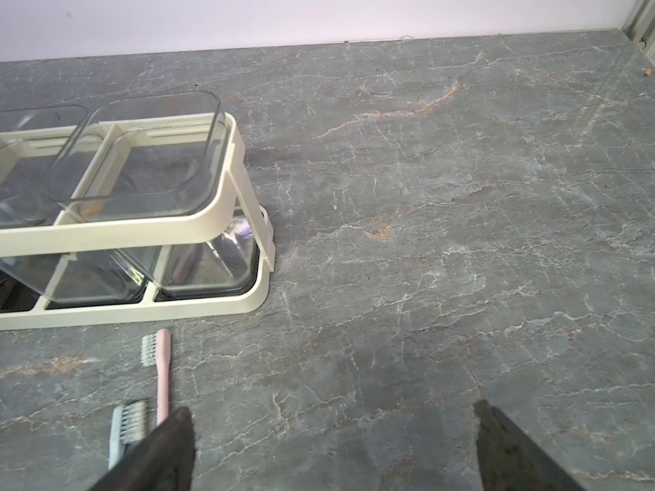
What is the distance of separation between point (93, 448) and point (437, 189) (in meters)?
0.30

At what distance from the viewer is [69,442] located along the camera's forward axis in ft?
0.66

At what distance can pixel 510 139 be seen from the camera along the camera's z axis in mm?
311

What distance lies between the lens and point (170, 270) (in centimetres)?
21.1

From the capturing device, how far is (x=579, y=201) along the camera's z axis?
26.5 centimetres

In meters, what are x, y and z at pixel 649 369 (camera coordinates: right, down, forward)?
(0.193, 0.069, 0.192)

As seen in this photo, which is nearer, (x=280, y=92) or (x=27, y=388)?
(x=27, y=388)

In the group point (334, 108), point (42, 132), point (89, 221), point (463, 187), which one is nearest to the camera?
point (89, 221)

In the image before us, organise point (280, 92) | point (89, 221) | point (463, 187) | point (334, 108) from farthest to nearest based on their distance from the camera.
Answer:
1. point (280, 92)
2. point (334, 108)
3. point (463, 187)
4. point (89, 221)

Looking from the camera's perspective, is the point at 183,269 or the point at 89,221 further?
the point at 183,269

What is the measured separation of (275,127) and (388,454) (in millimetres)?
298

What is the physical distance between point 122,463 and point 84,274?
18.4cm

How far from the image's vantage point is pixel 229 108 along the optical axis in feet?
1.25

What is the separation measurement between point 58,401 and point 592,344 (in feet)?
1.12

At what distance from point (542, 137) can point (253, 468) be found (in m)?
0.35

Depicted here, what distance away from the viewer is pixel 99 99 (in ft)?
1.36

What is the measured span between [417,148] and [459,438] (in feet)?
0.76

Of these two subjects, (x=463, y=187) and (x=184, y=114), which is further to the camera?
(x=463, y=187)

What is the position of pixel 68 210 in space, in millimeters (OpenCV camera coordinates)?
(-128, -16, 163)

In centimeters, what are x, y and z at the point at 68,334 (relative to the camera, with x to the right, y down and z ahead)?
(-18.7, 6.0, 24.0)

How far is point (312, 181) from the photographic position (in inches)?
11.93

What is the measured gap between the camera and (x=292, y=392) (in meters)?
0.20

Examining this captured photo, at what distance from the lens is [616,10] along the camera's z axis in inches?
16.00
